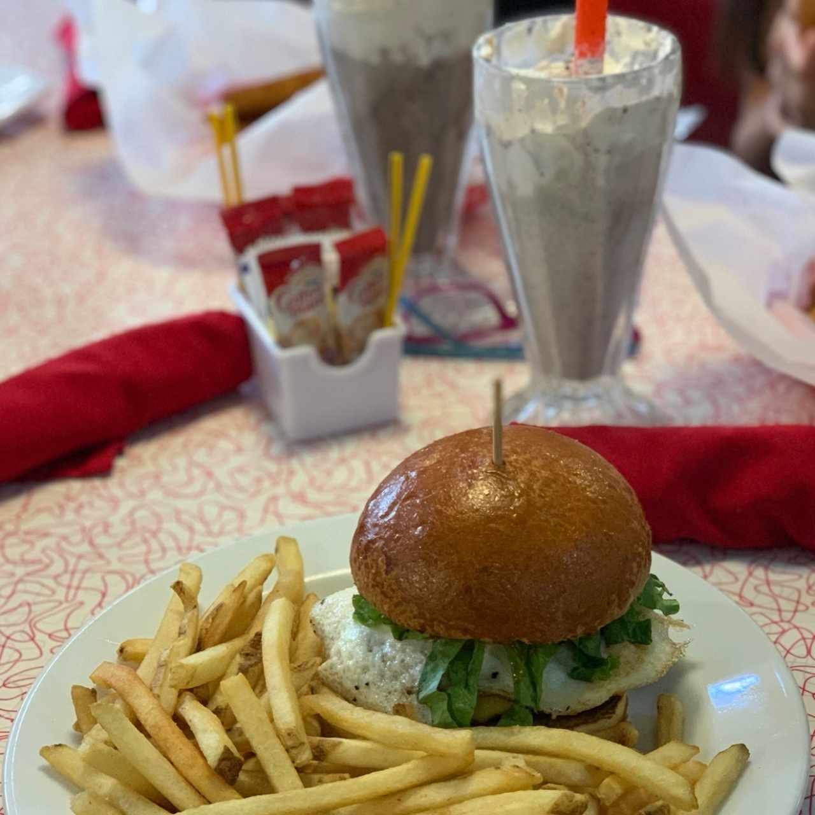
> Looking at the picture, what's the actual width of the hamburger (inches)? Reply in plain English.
The physical width of the hamburger comes out to 4.6 inches.
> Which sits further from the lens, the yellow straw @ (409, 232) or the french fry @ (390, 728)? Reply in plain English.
In this photo, of the french fry @ (390, 728) and the yellow straw @ (409, 232), the more distant one is the yellow straw.
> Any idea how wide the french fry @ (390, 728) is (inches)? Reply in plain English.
The true width of the french fry @ (390, 728) is 0.4 inches.
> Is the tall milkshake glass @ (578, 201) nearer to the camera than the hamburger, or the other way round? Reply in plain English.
In this photo, of the hamburger and the tall milkshake glass @ (578, 201), the one closer to the camera is the hamburger.
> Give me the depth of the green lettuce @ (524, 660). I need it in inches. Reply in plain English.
The distance between the lens and the green lettuce @ (524, 660) is 23.2 inches.
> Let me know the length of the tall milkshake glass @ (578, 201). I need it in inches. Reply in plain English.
In the real world, the longest dimension of the tall milkshake glass @ (578, 201) is about 7.2 inches.
